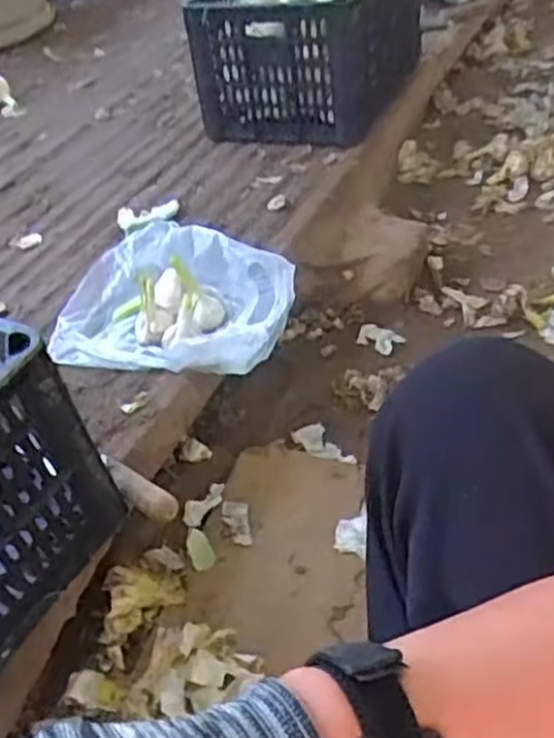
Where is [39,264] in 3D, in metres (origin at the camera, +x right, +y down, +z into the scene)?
(-0.358, -0.156, 1.126)

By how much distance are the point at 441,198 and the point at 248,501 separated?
0.672 m

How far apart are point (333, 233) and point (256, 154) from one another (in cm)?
26.7

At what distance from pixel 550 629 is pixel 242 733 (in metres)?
0.120

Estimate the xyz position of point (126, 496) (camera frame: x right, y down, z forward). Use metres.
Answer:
(-0.143, 0.121, 0.695)

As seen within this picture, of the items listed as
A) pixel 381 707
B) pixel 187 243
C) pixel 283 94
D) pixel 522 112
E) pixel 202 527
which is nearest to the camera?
pixel 381 707

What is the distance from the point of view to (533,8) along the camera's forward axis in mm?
1596

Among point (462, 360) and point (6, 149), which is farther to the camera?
point (6, 149)

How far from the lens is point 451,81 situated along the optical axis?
1.470m

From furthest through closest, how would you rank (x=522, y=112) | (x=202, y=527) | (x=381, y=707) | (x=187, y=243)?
(x=522, y=112)
(x=187, y=243)
(x=202, y=527)
(x=381, y=707)

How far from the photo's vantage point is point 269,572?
773mm

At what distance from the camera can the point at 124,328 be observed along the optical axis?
0.927 m

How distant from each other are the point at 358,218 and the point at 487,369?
2.594ft

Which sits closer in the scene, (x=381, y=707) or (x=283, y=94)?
(x=381, y=707)

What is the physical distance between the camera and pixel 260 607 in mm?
741

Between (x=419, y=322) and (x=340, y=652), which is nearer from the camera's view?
(x=340, y=652)

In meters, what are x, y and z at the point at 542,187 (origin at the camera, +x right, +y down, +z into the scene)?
(0.429, -0.291, 1.223)

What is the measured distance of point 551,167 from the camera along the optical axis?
4.060ft

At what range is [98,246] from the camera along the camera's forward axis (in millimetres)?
1134

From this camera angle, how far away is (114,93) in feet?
5.129

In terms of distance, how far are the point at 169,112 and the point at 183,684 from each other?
3.808ft

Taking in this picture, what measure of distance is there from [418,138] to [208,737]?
4.236 ft

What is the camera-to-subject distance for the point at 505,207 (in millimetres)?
1220
